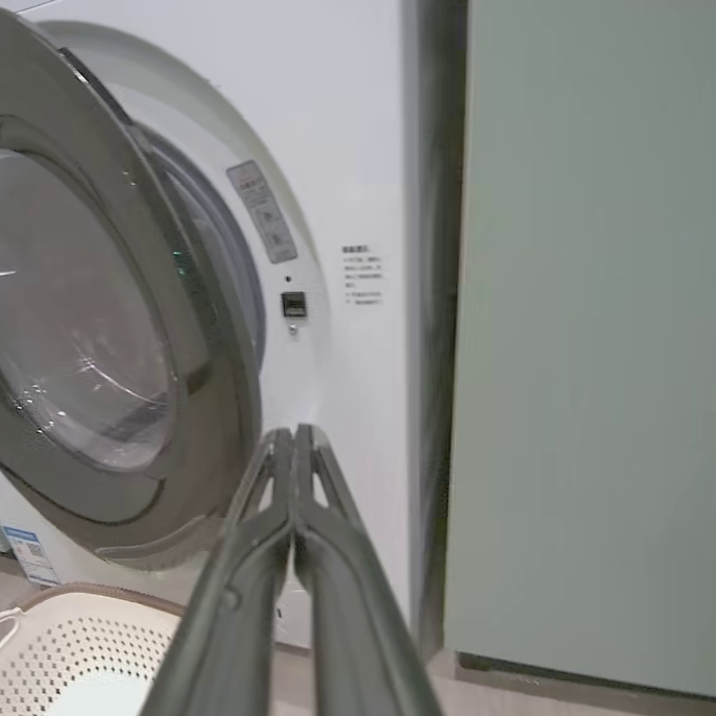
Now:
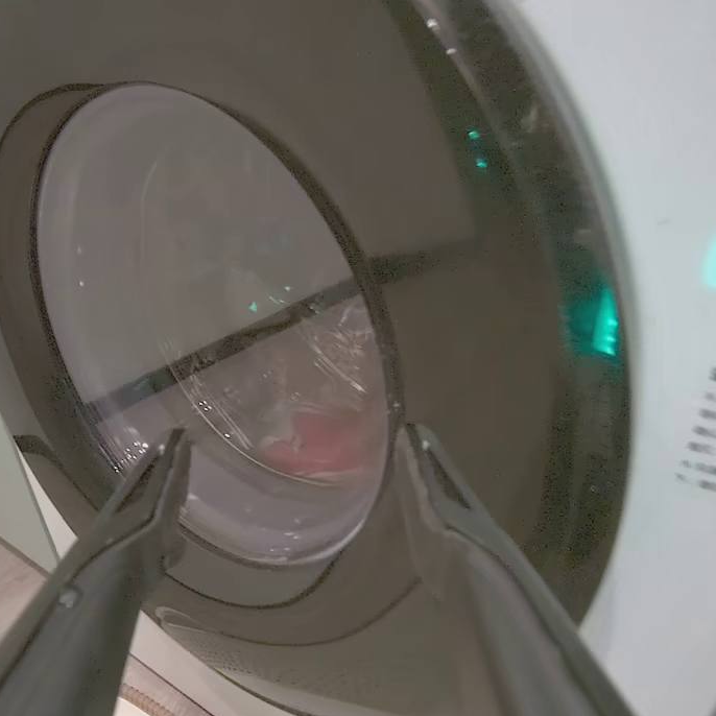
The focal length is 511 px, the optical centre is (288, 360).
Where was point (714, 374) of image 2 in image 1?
[343, 249]
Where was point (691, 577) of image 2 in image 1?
[368, 352]
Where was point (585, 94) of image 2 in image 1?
[265, 136]
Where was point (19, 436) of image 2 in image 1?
out of view
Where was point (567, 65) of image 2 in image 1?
[256, 124]
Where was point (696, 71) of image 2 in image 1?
[301, 124]
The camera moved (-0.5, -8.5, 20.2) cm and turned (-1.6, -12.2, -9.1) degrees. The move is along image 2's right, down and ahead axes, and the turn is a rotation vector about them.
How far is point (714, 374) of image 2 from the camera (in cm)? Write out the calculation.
In image 1: (343, 249)
Lens distortion: too large to triangulate
Depth by eye ≈ 16.4 cm
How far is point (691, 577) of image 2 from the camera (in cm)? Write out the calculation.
In image 1: (368, 352)
Lens distortion: too large to triangulate
Depth by eye ≈ 19.5 cm
